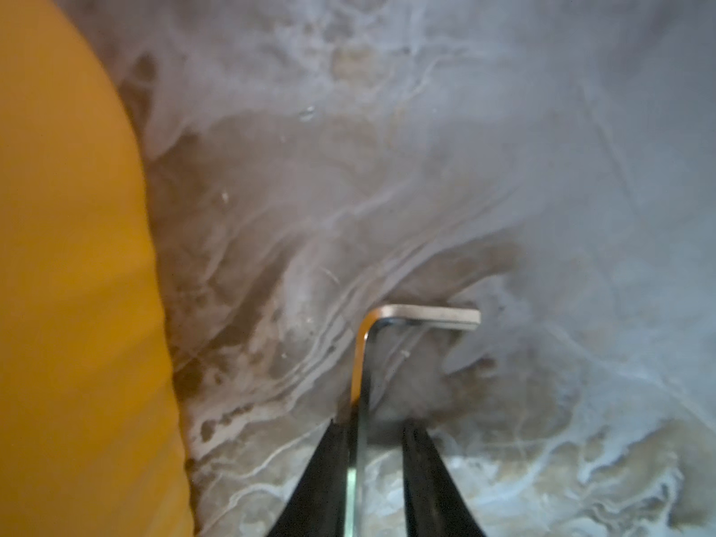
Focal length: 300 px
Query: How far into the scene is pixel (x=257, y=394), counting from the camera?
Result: approximately 0.097 metres
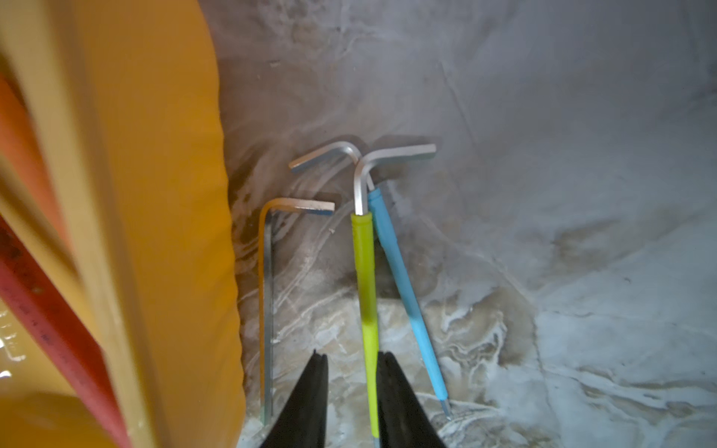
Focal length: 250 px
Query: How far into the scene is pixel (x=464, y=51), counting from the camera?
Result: approximately 0.087 metres
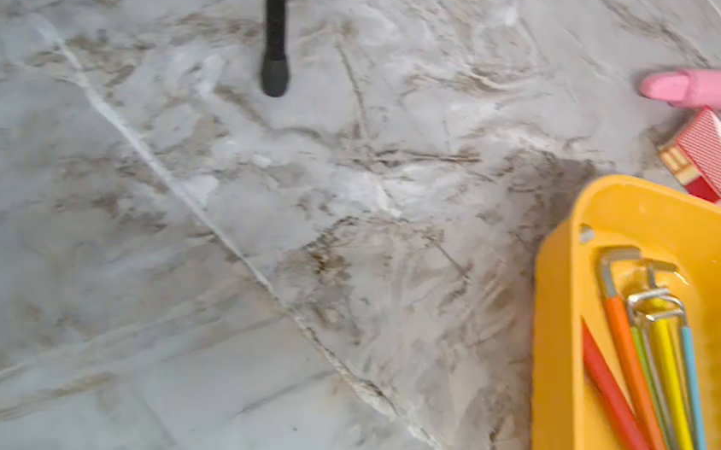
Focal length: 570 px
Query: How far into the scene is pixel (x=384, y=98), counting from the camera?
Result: approximately 0.385 metres
